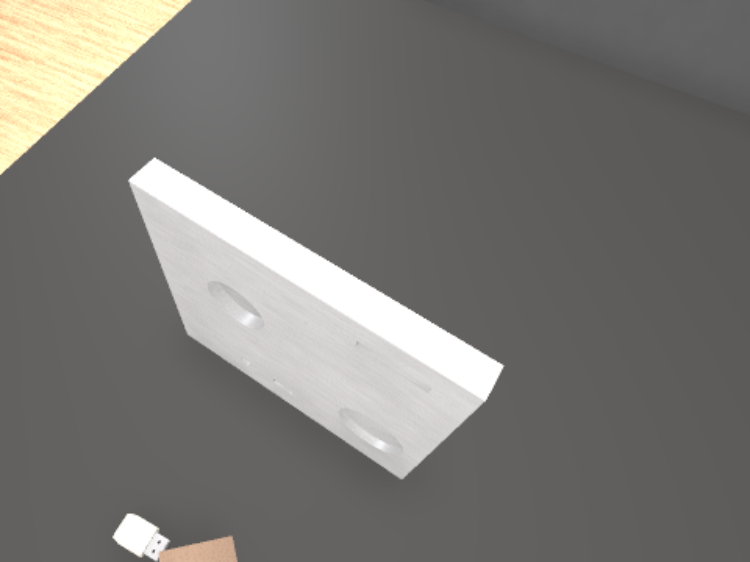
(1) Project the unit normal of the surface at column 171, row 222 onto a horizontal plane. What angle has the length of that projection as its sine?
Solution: ~90 degrees
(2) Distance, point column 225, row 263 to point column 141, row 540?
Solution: ~8.8 in
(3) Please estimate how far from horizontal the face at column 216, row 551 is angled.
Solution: ~43 degrees
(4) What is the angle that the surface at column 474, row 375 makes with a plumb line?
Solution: ~90 degrees
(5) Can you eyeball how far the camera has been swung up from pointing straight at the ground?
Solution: ~31 degrees
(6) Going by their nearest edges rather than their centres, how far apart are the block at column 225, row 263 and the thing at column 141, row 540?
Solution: ~5.1 in
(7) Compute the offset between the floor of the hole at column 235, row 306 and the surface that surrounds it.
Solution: ~0.4 in
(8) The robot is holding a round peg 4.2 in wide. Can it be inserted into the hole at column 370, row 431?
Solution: no
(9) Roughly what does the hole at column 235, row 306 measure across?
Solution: ~1.8 in
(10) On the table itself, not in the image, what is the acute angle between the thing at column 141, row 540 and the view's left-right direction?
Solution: ~25 degrees
